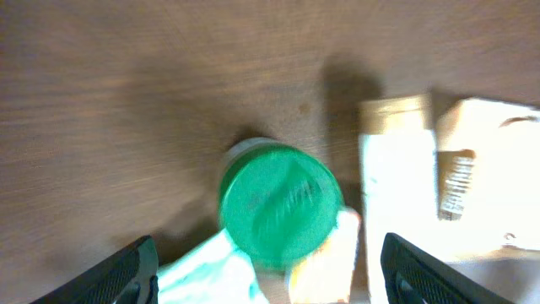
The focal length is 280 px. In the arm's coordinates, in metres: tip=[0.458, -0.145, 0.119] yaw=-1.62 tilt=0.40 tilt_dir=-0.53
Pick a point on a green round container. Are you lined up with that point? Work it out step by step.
Green round container: at (280, 192)
Where the gripper would land: (251, 209)
Offset right in the picture: about 0.015 m
Offset up in the picture: about 0.008 m
Picture right, in the arm's axes = (cos(yaw), sin(yaw)) = (cos(-1.62), sin(-1.62)) = (-0.049, -0.999)
Picture up, in the arm's axes = (-sin(yaw), cos(yaw)) = (0.999, -0.049)
Move = offset right * picture right + offset up * picture up = 0.015 * (-0.049, -0.999) + 0.008 * (0.999, -0.049) = (0.007, -0.015) m
Target = tip + move = (0.458, -0.145) + (0.007, -0.015) = (0.465, -0.160) m
Length of the move = sqrt(0.007^2 + (-0.015)^2) = 0.017 m
Lined up (within 0.02 m)? 0.017 < 0.02, so yes
